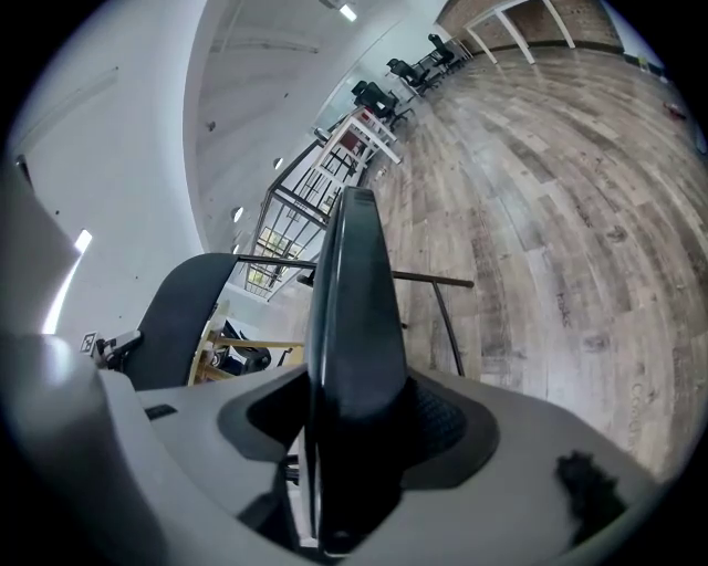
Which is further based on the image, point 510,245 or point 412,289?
point 412,289

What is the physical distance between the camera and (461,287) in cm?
58.4

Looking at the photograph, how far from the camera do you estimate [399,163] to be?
1585 millimetres

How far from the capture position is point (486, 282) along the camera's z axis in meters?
0.51

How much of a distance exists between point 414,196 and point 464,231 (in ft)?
1.96

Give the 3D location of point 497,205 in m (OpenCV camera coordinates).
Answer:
(0.613, -0.352, 0.561)

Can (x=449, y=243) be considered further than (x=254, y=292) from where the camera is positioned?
No

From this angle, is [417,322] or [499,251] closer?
[499,251]

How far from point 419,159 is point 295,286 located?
253.1 centimetres

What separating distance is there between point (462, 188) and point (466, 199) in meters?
0.10

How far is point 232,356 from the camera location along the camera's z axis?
1.31 meters

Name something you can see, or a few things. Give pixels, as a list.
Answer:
- backrest (178, 297)

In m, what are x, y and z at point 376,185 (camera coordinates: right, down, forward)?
(0.226, -1.199, 1.810)

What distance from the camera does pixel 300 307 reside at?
209.3 centimetres

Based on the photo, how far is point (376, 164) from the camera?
7.427ft

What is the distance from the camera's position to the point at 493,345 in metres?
0.42

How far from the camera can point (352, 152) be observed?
2.49 m

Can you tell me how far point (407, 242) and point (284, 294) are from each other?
3.02 metres
